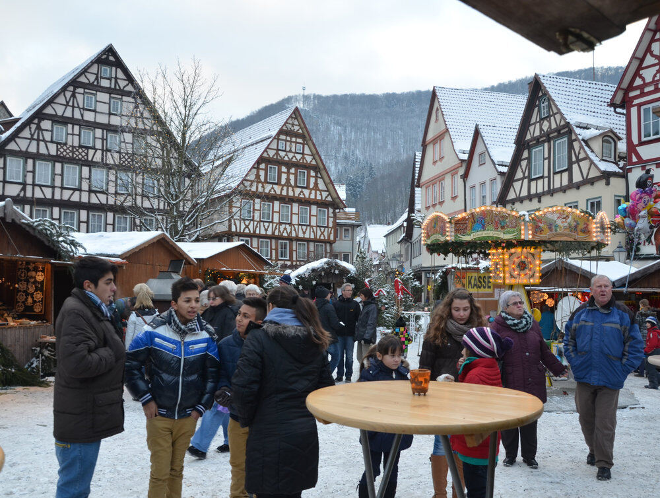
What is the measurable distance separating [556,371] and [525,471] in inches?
44.5

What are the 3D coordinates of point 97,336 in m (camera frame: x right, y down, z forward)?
(-1.48, 0.55, 3.62)

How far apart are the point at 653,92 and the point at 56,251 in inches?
782

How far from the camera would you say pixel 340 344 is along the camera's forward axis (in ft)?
37.1

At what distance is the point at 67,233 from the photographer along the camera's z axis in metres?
12.1

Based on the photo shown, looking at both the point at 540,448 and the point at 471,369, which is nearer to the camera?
the point at 471,369

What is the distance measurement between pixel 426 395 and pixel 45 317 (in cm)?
1135

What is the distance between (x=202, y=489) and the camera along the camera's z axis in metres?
5.09

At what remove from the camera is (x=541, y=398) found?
5.64 m

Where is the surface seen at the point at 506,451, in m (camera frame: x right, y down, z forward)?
(1.84, 2.11, 5.96)

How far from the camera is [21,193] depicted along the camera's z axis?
29219mm

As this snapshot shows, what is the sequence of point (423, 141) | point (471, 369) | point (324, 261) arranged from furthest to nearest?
1. point (423, 141)
2. point (324, 261)
3. point (471, 369)

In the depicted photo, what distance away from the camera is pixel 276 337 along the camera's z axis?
11.1ft

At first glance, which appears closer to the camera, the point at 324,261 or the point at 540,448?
the point at 540,448

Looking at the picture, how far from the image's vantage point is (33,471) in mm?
5621

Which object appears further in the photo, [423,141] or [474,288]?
[423,141]

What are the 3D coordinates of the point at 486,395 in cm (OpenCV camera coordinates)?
(94, 88, 343)

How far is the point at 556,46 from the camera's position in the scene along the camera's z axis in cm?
191

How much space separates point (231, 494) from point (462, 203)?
30359 millimetres

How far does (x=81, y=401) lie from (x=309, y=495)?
2.37 meters

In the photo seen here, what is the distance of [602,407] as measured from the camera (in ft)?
18.7

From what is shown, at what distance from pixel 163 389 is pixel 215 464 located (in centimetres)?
224

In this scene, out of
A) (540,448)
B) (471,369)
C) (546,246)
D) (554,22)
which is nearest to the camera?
(554,22)
